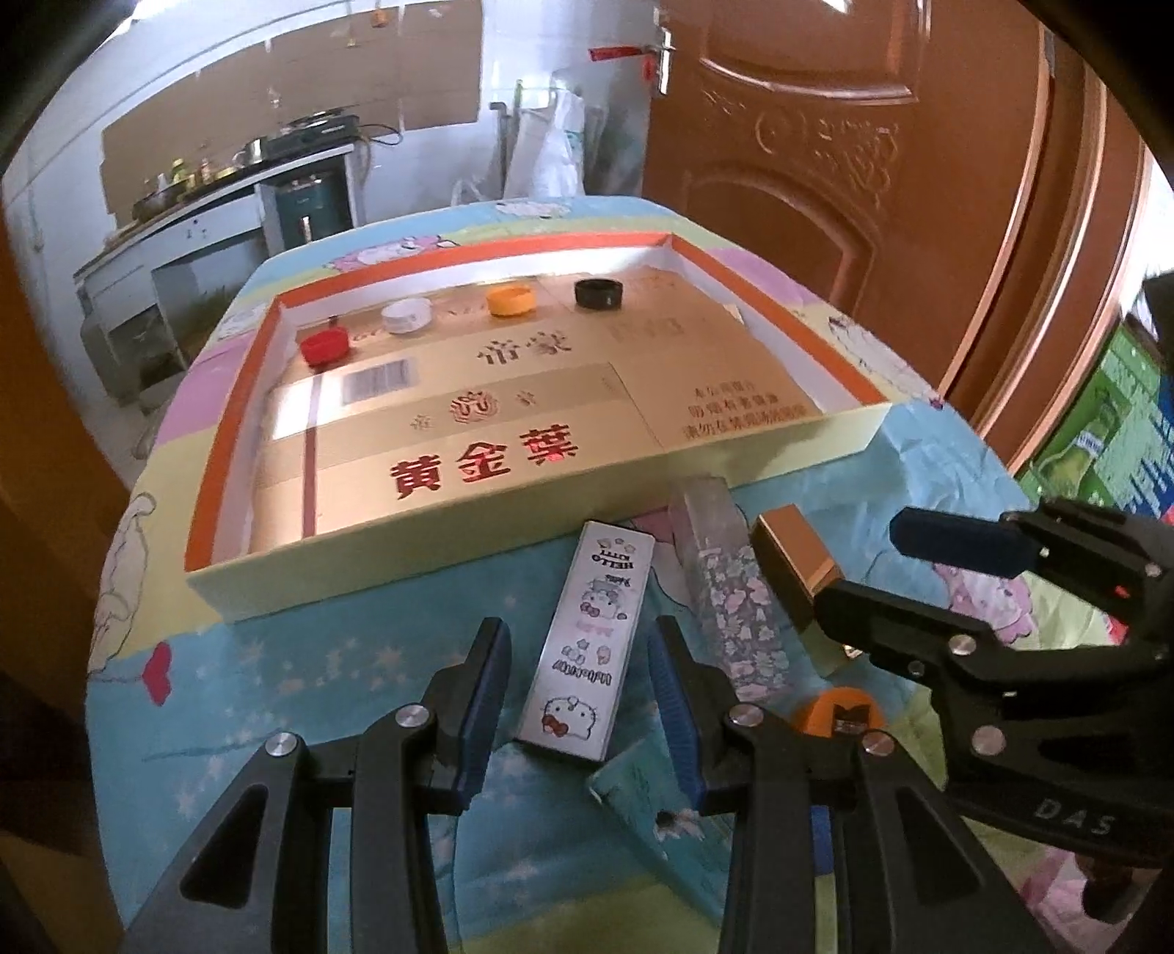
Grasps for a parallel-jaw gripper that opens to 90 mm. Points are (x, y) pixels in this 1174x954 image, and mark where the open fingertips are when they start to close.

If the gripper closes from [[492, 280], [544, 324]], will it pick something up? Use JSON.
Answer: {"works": true}

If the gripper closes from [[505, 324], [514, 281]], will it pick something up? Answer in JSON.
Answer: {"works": true}

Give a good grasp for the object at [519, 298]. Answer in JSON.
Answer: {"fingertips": [[470, 304], [551, 299]]}

